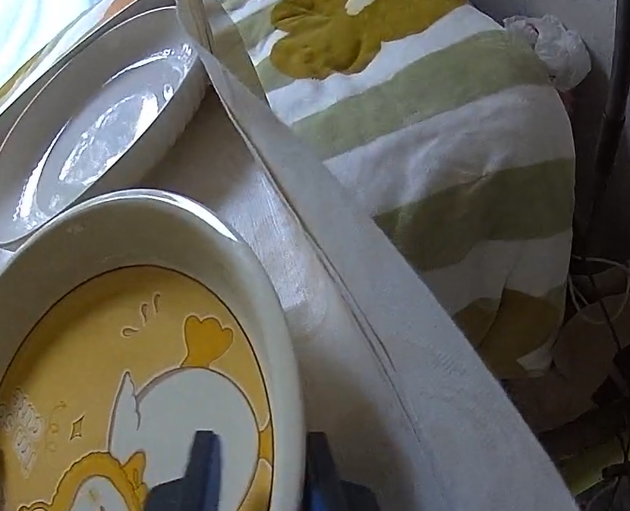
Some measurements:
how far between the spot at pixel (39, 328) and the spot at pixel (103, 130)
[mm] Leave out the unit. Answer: 142
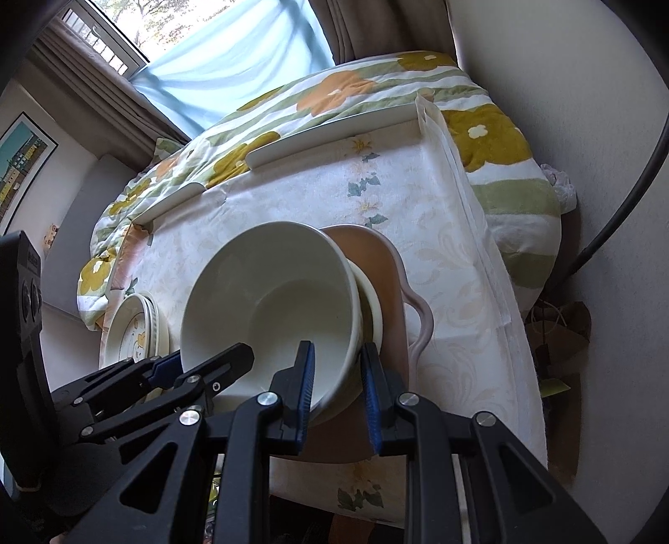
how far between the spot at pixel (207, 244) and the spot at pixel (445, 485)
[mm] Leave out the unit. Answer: 359
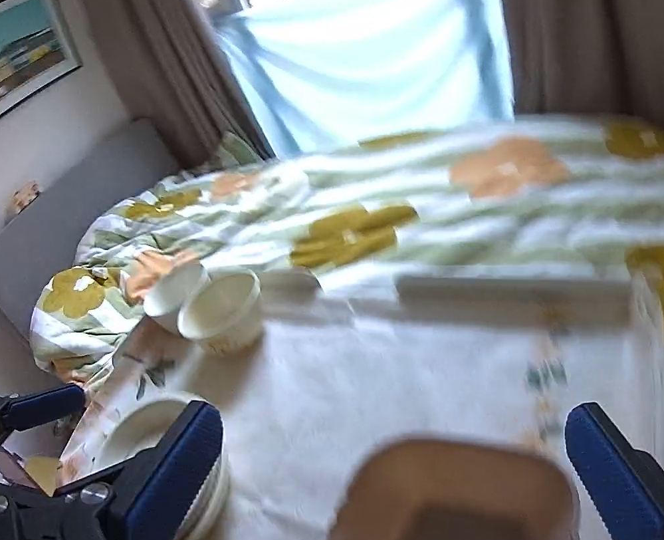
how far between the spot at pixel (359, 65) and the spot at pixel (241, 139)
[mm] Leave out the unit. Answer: 618
